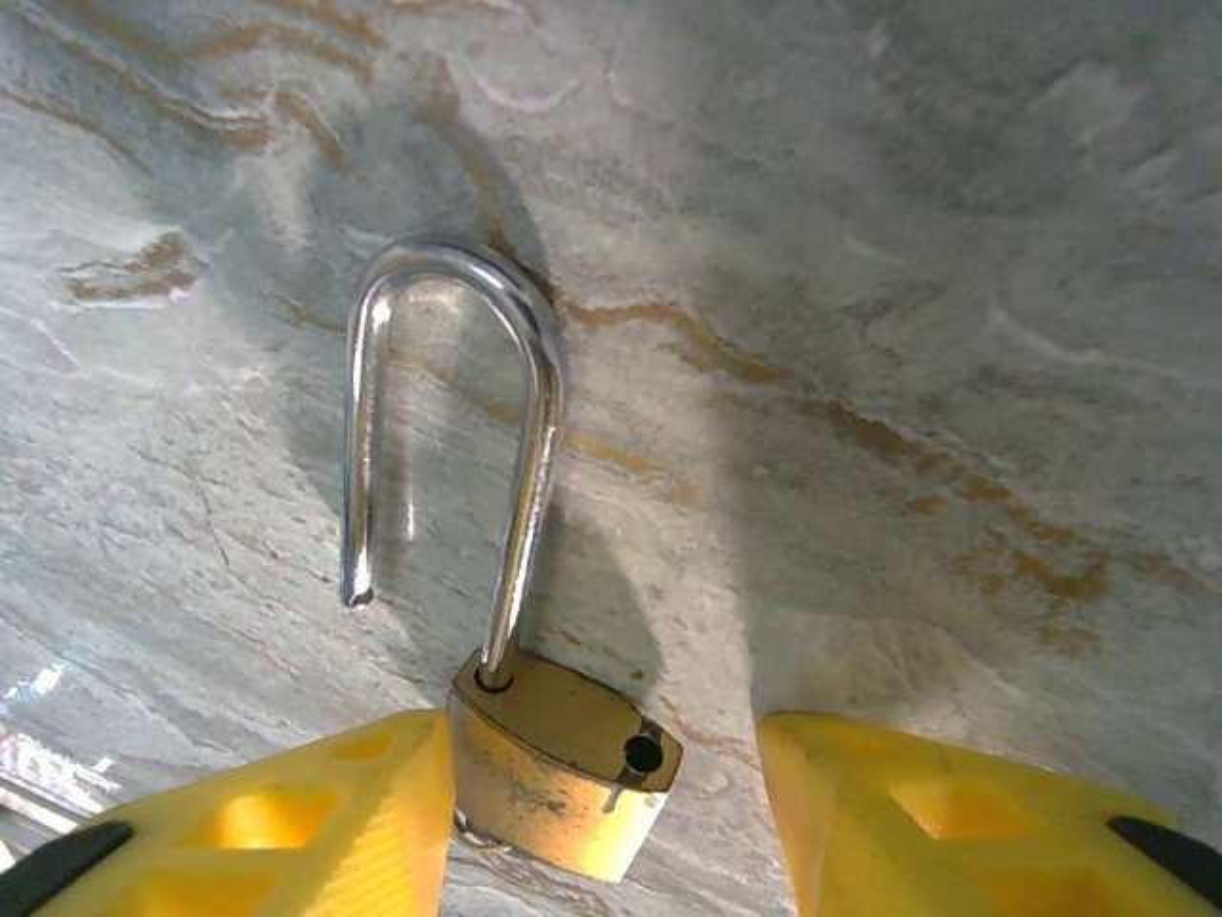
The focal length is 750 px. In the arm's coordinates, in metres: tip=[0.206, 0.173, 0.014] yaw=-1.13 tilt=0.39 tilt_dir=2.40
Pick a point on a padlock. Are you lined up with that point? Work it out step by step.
Padlock: pixel (566, 772)
Where the gripper would land: (622, 741)
Gap right in the picture: about -0.005 m
Gap up in the picture: about 0.000 m
Picture right, in the arm's axes = (cos(yaw), sin(yaw)) = (cos(-1.13), sin(-1.13)) = (0.427, -0.904)
Picture up, in the arm's axes = (-sin(yaw), cos(yaw)) = (0.904, 0.427)
Move = gap right * picture right + gap up * picture up = -0.005 * (0.427, -0.904) + 0.000 * (0.904, 0.427) = (-0.002, 0.005) m
Target = tip + move = (0.206, 0.173) + (-0.002, 0.005) = (0.204, 0.178) m
Distance to move = sqrt((-0.002)^2 + 0.005^2) = 0.005 m
Lined up (within 0.02 m)? 0.005 < 0.02, so yes
